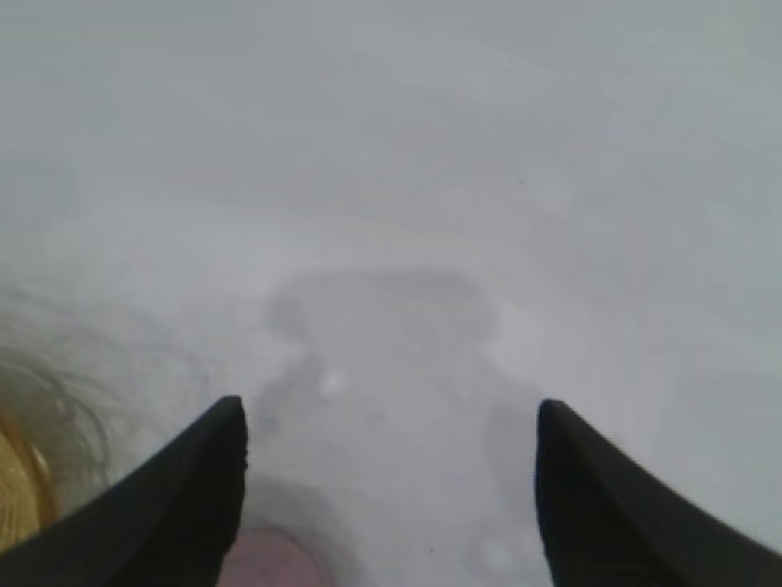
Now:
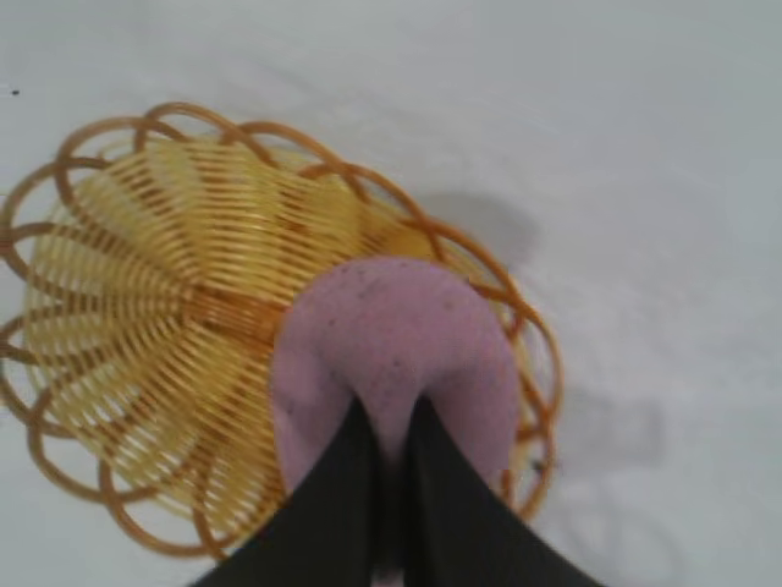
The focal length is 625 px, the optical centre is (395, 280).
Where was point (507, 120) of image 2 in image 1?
[35, 247]
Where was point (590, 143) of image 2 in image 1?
[110, 249]
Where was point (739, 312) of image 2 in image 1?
[261, 356]
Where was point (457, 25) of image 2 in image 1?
out of view
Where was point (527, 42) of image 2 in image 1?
[40, 180]
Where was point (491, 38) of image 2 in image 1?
[9, 184]
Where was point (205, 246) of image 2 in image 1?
out of view
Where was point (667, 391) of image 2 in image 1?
hidden
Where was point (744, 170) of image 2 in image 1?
[241, 239]
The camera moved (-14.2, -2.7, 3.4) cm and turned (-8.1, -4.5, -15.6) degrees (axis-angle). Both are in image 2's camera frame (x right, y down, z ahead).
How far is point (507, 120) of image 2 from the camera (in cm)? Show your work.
Match in image 1: (35, 247)
Lens distortion: small
Without the rotation = (35, 247) rotated by (8.1, 4.5, 15.6) degrees = (122, 73)
Disparity in x = 122 − 507 = -385 px
Pixels from centre = 122 − 395 = -273 px
Depth = (focal length × move right − pixels from centre × move ahead) ÷ disparity = (625 × (-14.2) − (-273) × 3.4) ÷ (-385) = (-8875 − (-928.2)) ÷ (-385) = -7946.8 ÷ (-385) = 20.6 cm
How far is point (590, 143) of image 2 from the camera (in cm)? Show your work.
Match in image 1: (110, 249)
Lens distortion: small
Without the rotation = (110, 249) rotated by (8.1, 4.5, 15.6) degrees = (191, 93)
Disparity in x = 191 − 590 = -399 px
Pixels from centre = 191 − 395 = -204 px
Depth = (focal length × move right − pixels from centre × move ahead) ÷ disparity = (625 × (-14.2) − (-204) × 3.4) ÷ (-399) = (-8875 − (-693.6)) ÷ (-399) = -8181.4 ÷ (-399) = 20.5 cm
